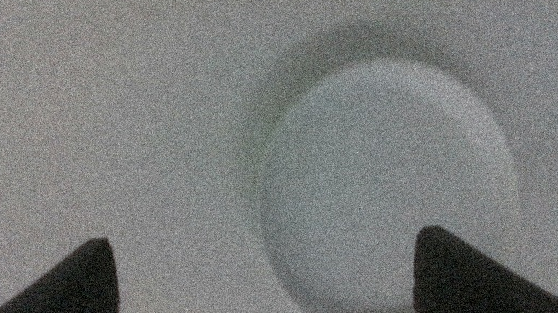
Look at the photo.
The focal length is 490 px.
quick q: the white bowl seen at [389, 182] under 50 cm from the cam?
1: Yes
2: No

1

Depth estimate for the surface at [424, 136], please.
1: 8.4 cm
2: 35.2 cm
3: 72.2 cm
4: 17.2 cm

2

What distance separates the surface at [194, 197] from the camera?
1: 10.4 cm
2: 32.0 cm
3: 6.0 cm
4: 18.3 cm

2

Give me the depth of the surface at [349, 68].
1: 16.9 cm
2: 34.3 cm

2

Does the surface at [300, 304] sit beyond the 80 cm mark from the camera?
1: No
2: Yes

1

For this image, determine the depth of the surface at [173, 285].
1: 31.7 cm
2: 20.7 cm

1

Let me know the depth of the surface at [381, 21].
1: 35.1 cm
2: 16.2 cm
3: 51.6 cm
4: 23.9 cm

1

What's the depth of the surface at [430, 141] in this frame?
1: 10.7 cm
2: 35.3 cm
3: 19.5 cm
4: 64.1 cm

2

